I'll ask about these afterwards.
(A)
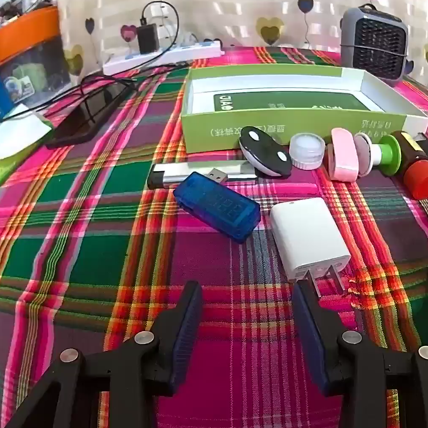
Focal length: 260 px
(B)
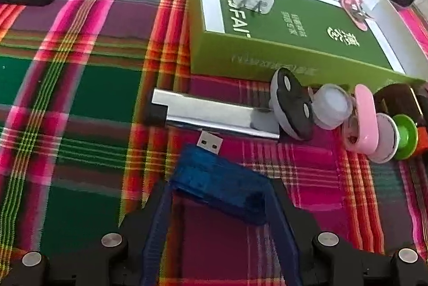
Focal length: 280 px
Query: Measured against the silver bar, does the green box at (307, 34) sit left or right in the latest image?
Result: right
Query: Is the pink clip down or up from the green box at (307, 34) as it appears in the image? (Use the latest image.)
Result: down
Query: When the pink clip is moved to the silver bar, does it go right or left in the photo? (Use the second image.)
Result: left
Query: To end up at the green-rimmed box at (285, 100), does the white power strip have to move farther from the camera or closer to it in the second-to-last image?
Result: closer
